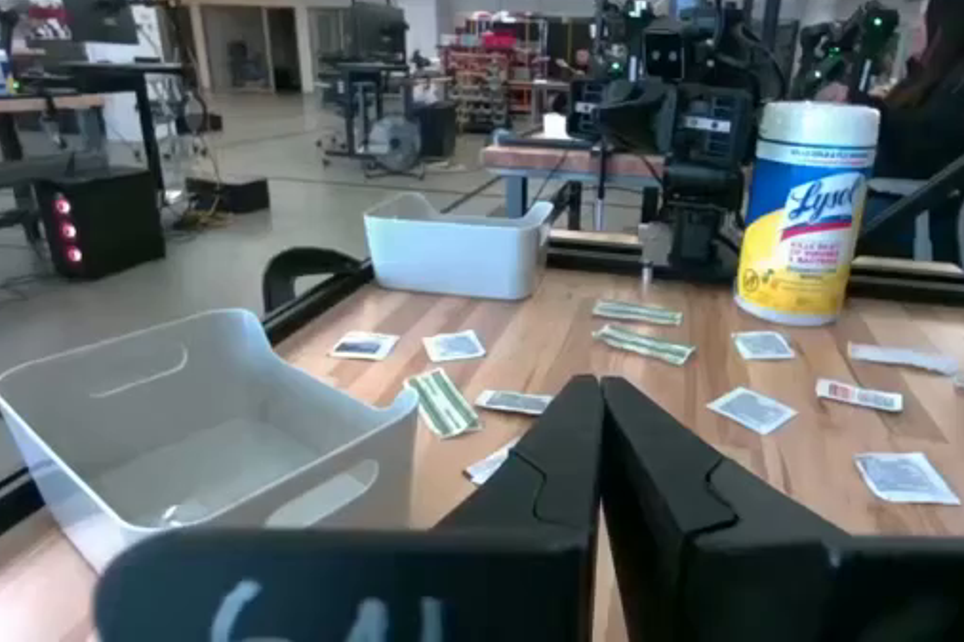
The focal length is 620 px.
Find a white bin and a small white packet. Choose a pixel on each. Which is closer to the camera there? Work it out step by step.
White bin: at (439, 252), depth ≈ 66.3 cm
Small white packet: at (903, 481), depth ≈ 39.3 cm
Comparison: 39.3 < 66.3
Closer: small white packet
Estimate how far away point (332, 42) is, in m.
4.815
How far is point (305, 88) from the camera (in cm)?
492.1
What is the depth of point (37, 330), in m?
2.463
